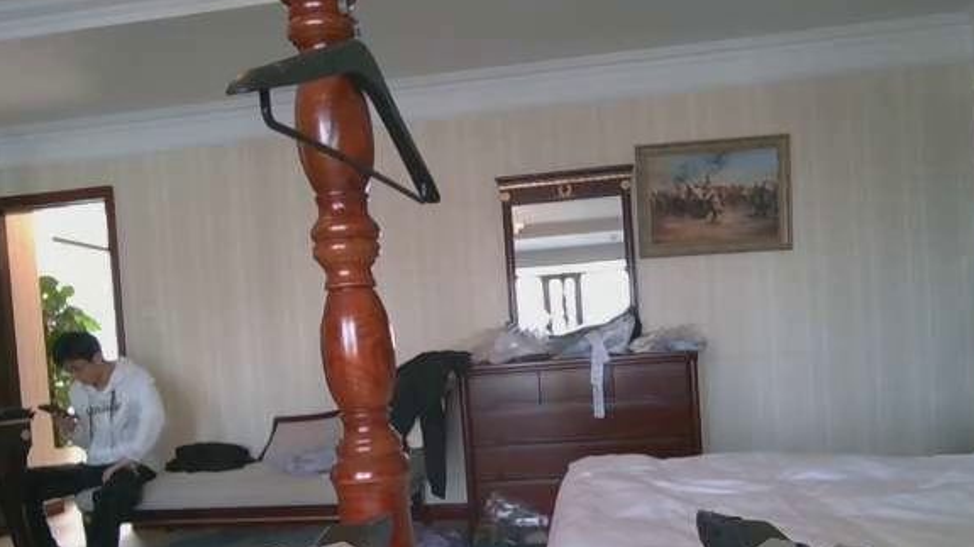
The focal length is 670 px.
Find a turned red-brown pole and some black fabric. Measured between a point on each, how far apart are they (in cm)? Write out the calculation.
Turned red-brown pole: pixel (332, 110), depth ≈ 68.5 cm
Black fabric: pixel (193, 456), depth ≈ 377.5 cm
Difference in the image plane ≈ 177.9 cm
Depth difference = 377.5 - 68.5 = 309.0 cm
Total distance = sqrt(difference in the image plane^2 + depth difference^2) = sqrt(177.9^2 + 309.0^2) = 356.6 cm
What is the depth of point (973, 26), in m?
3.418
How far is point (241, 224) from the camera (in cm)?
396.1
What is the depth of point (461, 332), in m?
3.828
